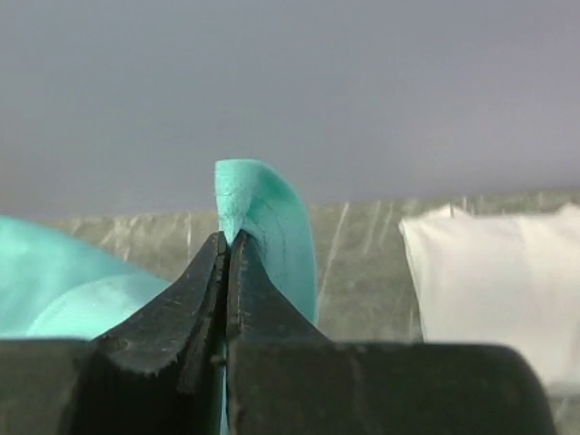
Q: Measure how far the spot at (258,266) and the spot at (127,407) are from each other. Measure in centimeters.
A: Approx. 7.1 cm.
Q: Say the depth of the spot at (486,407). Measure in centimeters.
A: Approx. 3.3 cm.
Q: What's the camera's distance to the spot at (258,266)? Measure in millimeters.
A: Approx. 114 mm.
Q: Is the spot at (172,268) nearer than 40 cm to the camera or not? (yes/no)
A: No.
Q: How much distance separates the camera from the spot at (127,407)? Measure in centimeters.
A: Approx. 4.4 cm.
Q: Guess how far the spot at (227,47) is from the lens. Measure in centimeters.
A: Approx. 56.2 cm.
